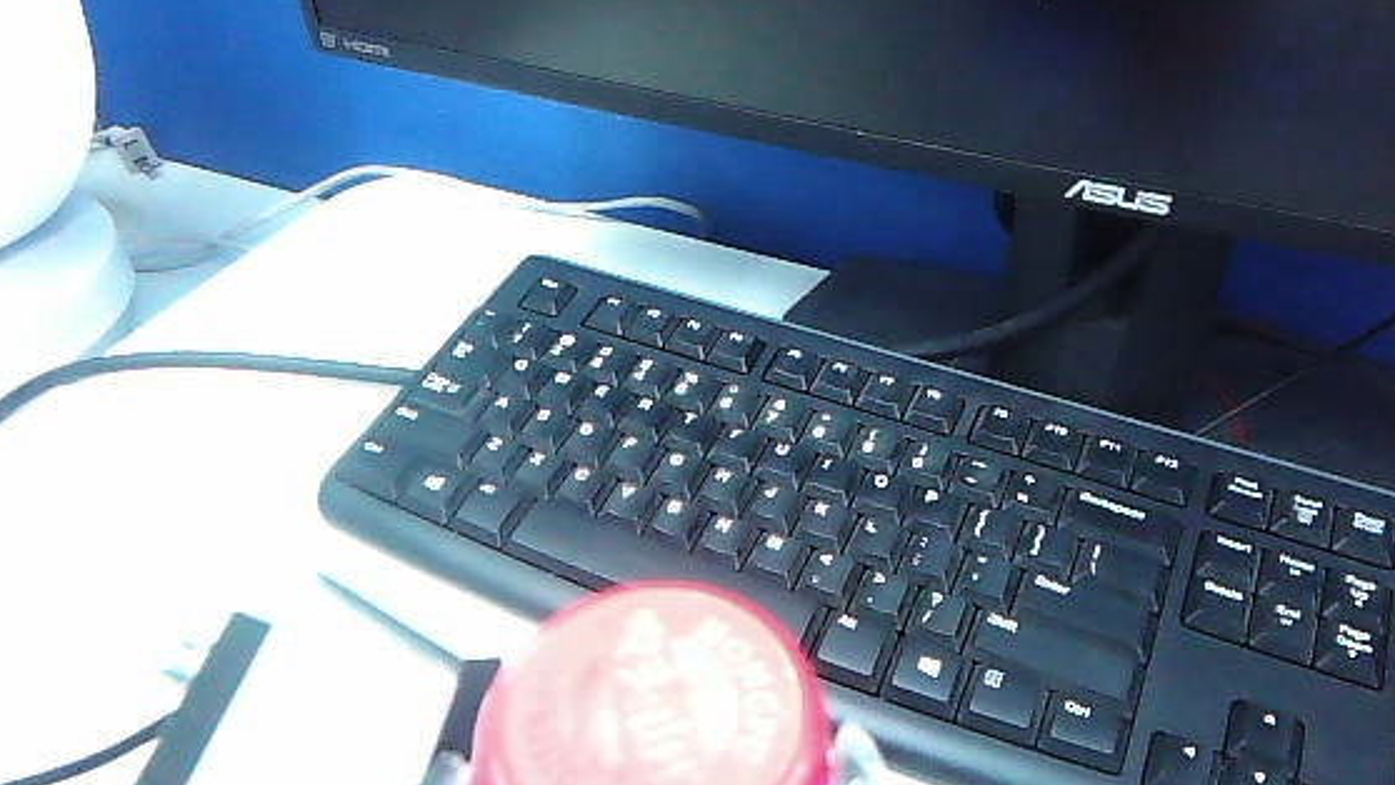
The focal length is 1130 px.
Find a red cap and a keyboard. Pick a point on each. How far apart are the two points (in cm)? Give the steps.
Red cap: pixel (651, 748), depth: about 9.1 cm
Keyboard: pixel (1241, 666), depth: about 34.5 cm
Gap across the image: about 17.0 cm
Depth gap = 34.5 - 9.1 = 25.4 cm
Total distance = sqrt(gap across the image^2 + depth gap^2) = sqrt(17.0^2 + 25.4^2) = 30.6 cm
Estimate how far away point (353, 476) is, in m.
0.42
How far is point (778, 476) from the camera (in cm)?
40.6
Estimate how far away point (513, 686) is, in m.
0.10
